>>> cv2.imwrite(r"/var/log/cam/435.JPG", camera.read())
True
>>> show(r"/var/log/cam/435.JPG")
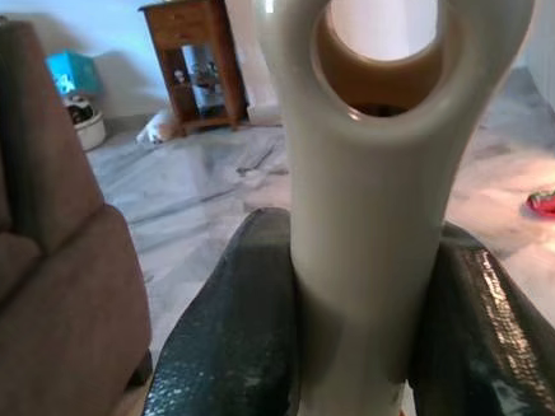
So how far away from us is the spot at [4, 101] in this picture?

Close to 34.1 inches.

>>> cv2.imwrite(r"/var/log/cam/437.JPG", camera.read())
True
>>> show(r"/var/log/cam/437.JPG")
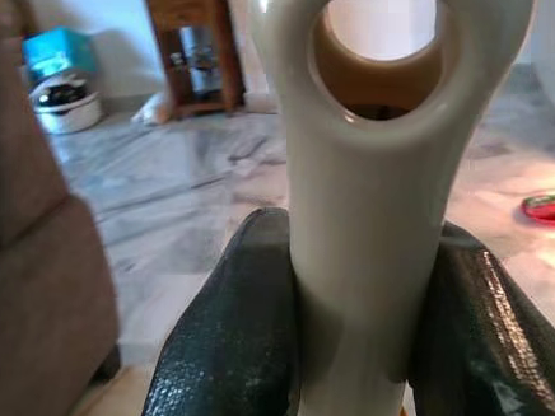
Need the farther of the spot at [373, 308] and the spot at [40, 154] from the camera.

The spot at [40, 154].

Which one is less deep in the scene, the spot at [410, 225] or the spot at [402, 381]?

That's the spot at [410, 225].

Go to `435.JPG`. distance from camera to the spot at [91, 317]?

About 38.0 inches.

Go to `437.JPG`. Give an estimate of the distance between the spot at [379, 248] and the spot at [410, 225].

roughly 0.2 inches

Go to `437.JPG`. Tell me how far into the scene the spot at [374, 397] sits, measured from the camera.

Maybe 3.3 inches.

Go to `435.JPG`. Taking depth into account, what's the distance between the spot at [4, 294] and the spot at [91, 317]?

Close to 6.7 inches.

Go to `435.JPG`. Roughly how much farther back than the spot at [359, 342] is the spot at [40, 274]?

I'd say 31.8 inches.

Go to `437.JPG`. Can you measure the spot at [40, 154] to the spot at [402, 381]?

37.6 inches or so.

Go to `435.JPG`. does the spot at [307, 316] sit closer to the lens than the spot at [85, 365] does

yep

